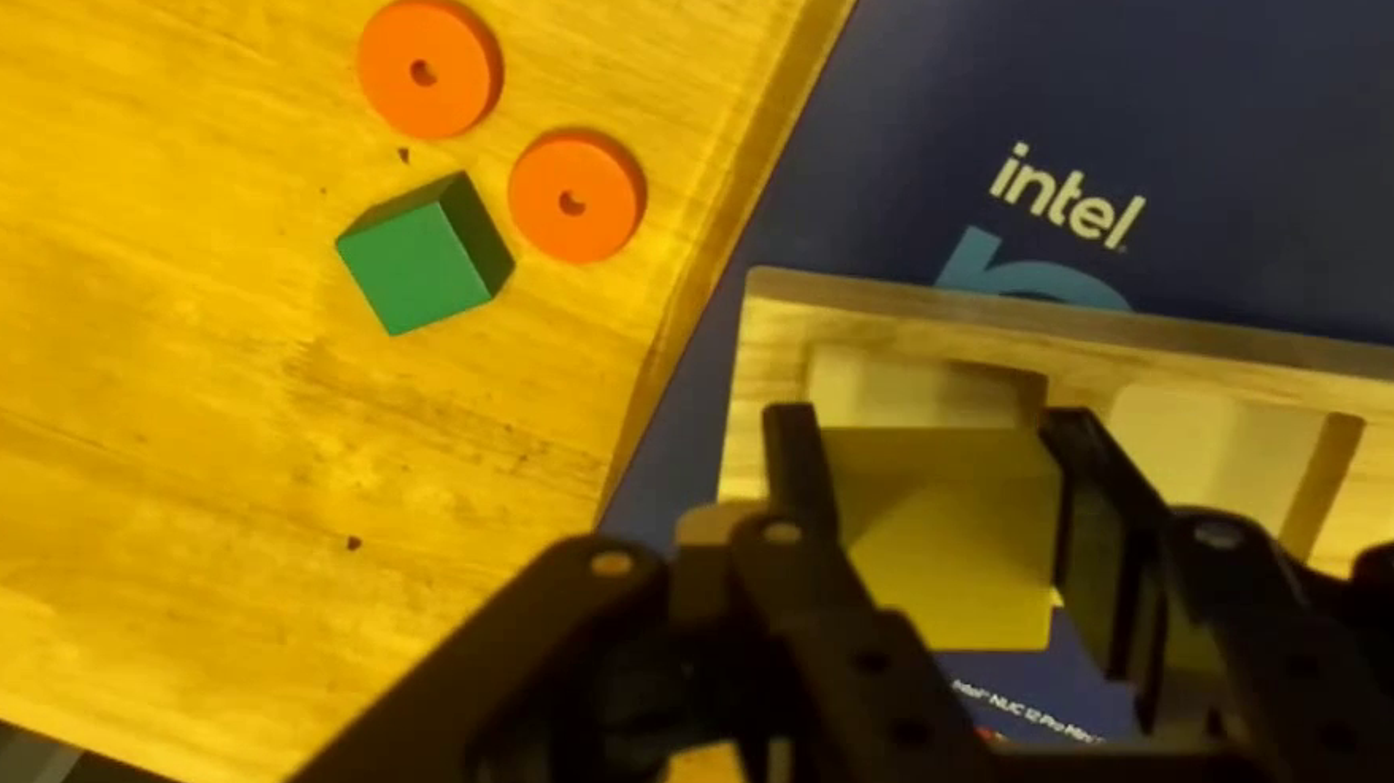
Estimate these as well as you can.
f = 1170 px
Question: What would you say the width of the holed round orange-red disc at (426, 43) is?
Answer: 3.7 cm.

Question: If I'm looking through this camera, how far away is the holed round orange-red disc at (426, 43)?
Answer: 30.0 cm.

